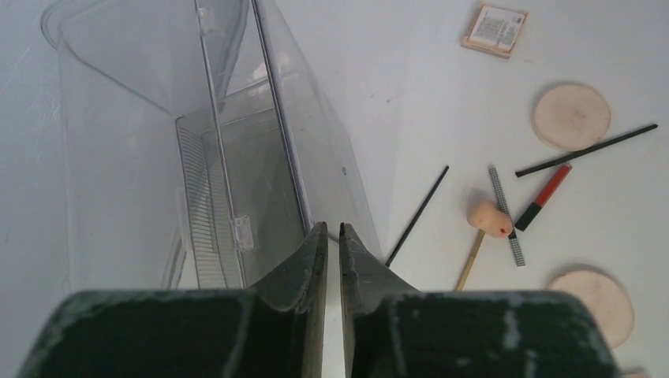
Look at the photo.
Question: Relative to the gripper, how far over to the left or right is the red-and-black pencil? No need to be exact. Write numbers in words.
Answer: Right twenty-five centimetres.

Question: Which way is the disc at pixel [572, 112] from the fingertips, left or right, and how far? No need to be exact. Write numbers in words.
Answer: Right thirty-one centimetres.

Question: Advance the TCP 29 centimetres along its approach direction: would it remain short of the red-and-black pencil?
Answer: Nope.

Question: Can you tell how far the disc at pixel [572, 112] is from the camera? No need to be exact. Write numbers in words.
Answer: Forty-four centimetres.

